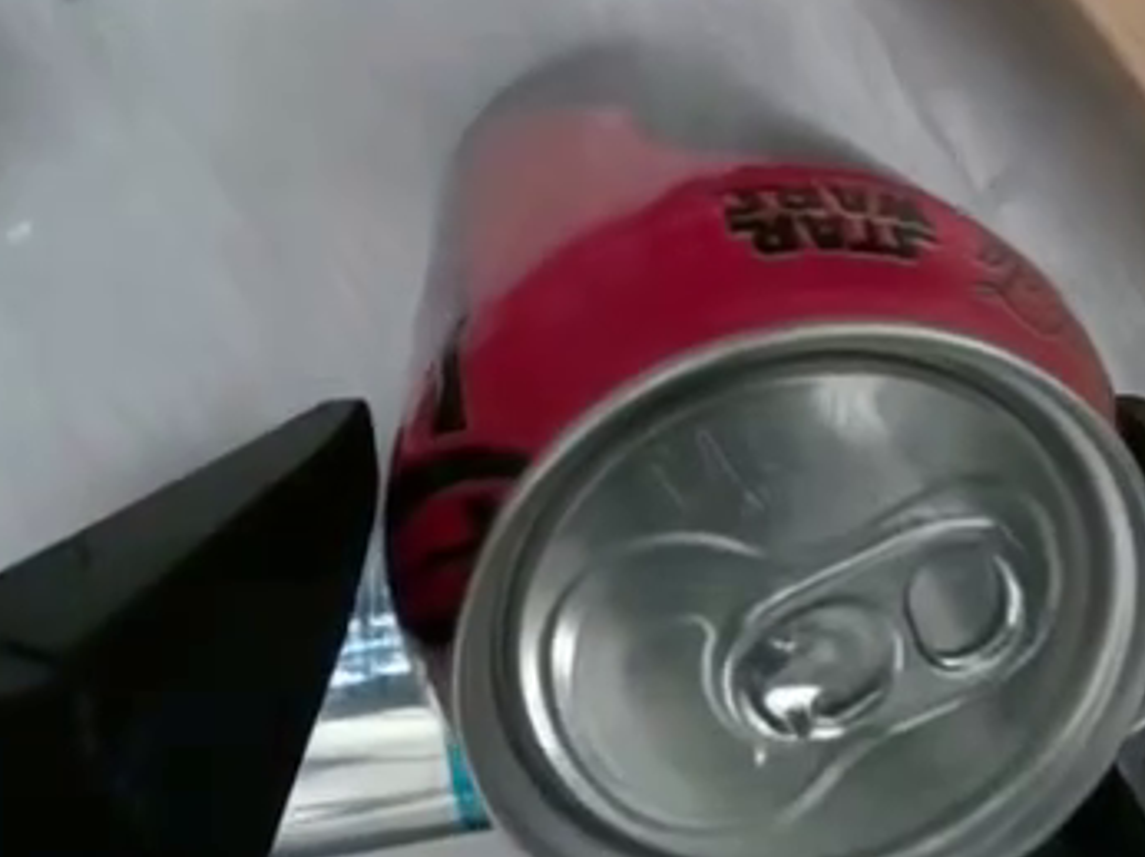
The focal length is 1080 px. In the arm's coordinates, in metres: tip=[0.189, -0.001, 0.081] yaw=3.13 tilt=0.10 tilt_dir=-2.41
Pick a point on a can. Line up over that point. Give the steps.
Can: at (776, 541)
Going straight down, the gripper lands at: (732, 463)
Gap right in the picture ≈ -0.001 m
Gap up in the picture ≈ 0.007 m, after correcting for the viewing angle (in raw pixels, the point is below the landing spot)
Picture right, in the arm's axes = (cos(yaw), sin(yaw)) = (cos(3.13), sin(3.13)) = (-1.000, 0.012)
Picture up, in the arm's axes = (-sin(yaw), cos(yaw)) = (-0.012, -1.000)
Move = gap right × picture right + gap up × picture up = -0.001 × (-1.000, 0.012) + 0.007 × (-0.012, -1.000) = (0.001, -0.007) m
Target = tip + move = (0.189, -0.001) + (0.001, -0.007) = (0.190, -0.008) m
Length of the move = √(0.001² + (-0.007)²) = 0.007 m
Lined up before the move (within 0.02 m)? 0.007 < 0.02, so yes
